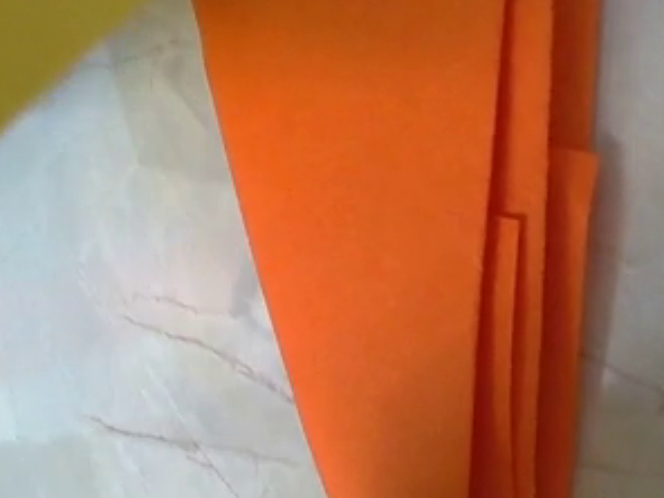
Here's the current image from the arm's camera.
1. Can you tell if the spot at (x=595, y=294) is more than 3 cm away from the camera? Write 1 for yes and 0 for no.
1
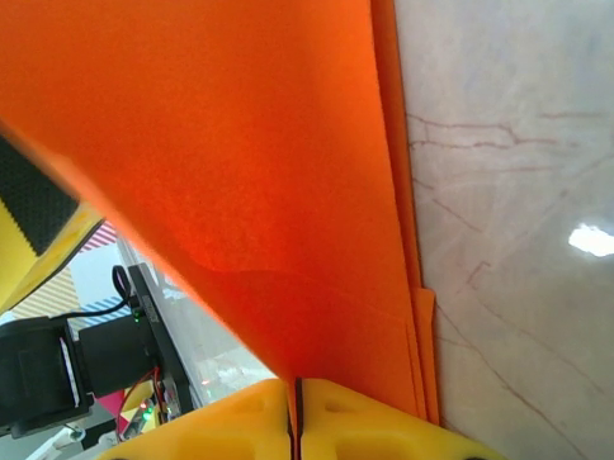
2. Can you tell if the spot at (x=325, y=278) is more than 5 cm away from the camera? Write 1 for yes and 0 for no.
1
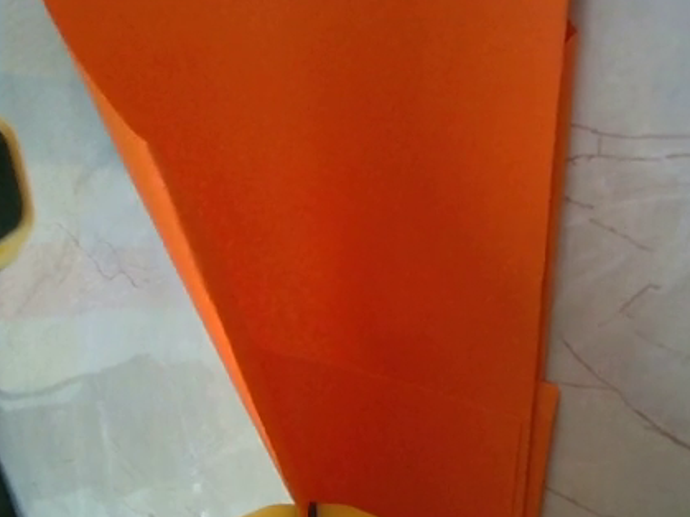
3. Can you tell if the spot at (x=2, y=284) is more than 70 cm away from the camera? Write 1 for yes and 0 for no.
0
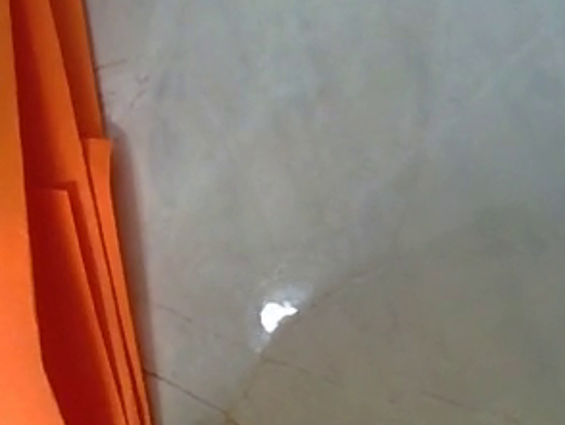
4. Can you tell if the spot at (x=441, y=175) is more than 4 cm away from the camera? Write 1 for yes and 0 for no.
1
